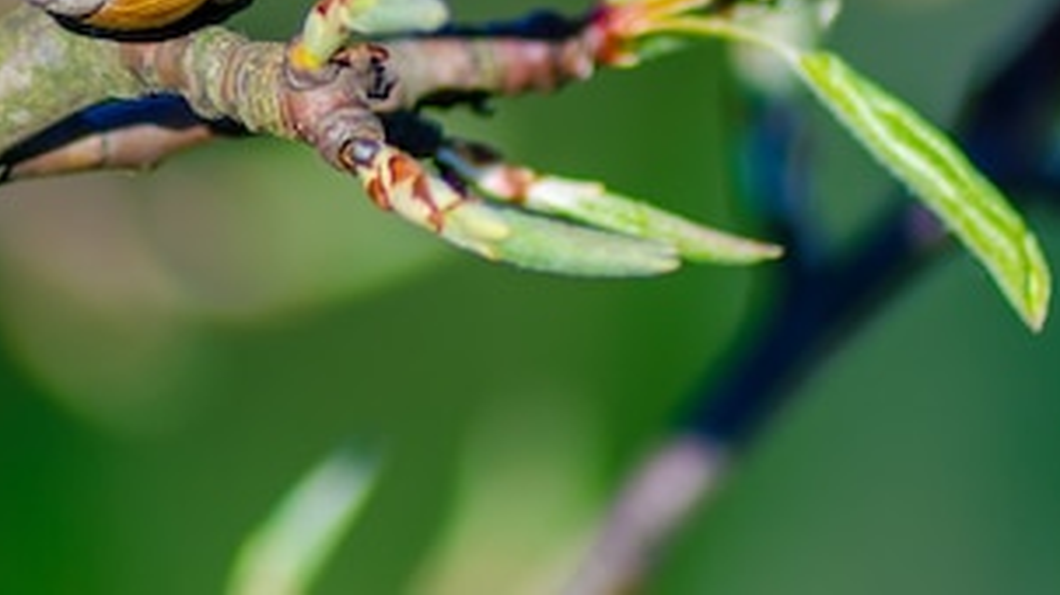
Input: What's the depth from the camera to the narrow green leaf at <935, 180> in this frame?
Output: Approximately 31.3 cm
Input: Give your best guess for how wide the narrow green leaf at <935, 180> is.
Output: Approximately 0.6 cm
